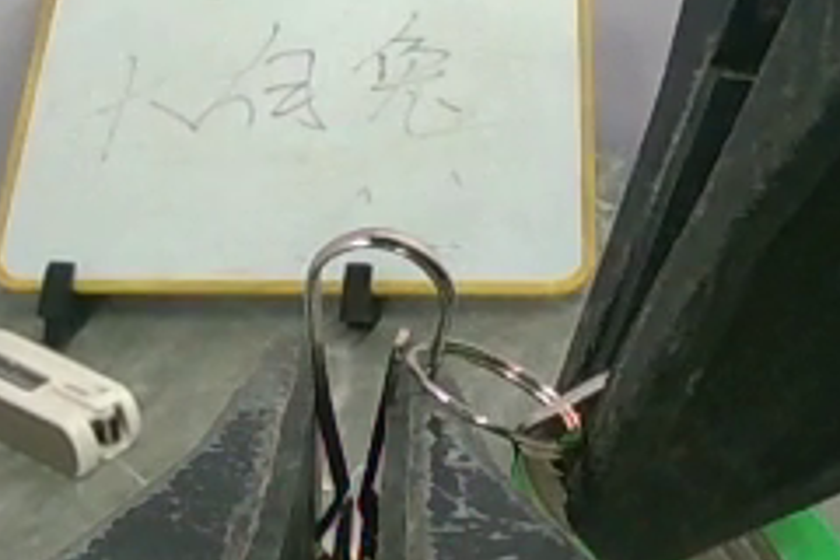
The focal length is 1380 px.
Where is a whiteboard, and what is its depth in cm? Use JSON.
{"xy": [306, 117], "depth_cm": 70.9}
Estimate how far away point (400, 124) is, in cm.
70.3
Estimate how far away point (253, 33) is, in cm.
73.8
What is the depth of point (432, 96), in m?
0.711
